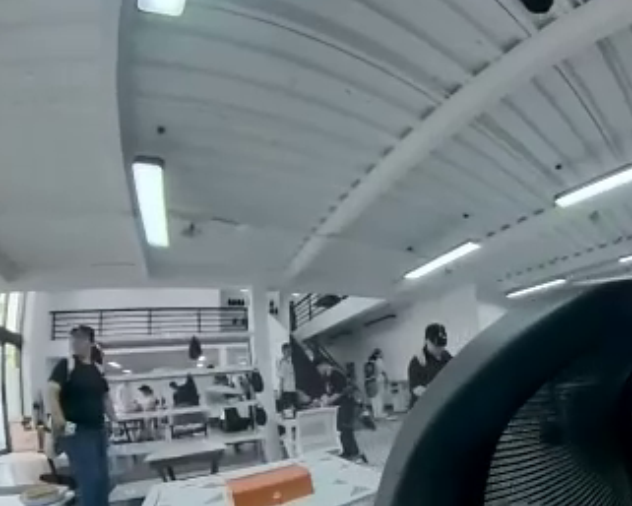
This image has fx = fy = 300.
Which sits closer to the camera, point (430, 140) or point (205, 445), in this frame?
point (430, 140)
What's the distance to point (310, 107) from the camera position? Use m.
around 2.13 m
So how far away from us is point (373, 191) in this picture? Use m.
around 2.73 m
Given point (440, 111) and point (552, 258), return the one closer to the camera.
point (440, 111)
